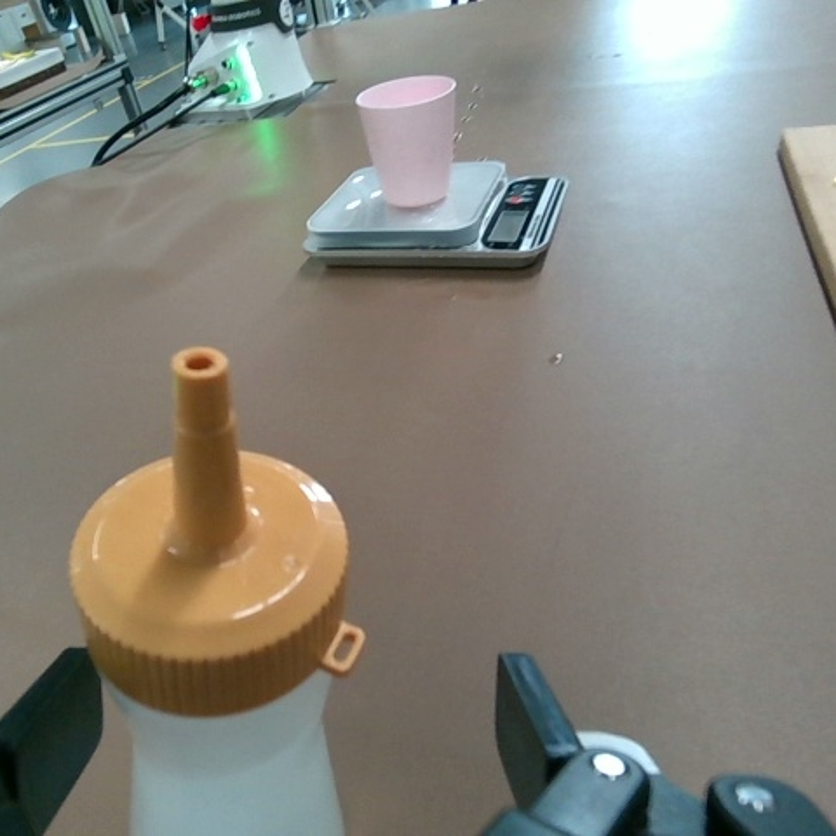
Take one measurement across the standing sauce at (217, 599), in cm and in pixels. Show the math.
Actual span: about 4.8 cm
Edges: (82, 622), (345, 578)
Span in pixels = sqrt((345 - 82)^2 + (622 - 578)^2) = 267 px
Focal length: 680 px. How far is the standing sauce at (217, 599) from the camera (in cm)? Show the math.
Distance from the camera = focal length * actual span / span in pixels = 680 * 4.8 / 267 = 12.2 cm
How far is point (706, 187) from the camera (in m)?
0.570
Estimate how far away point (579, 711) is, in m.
0.248
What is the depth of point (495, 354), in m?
0.435
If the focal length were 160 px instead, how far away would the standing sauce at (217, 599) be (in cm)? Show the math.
Distance from the camera = focal length * actual span / span in pixels = 160 * 4.8 / 267 = 2.9 cm
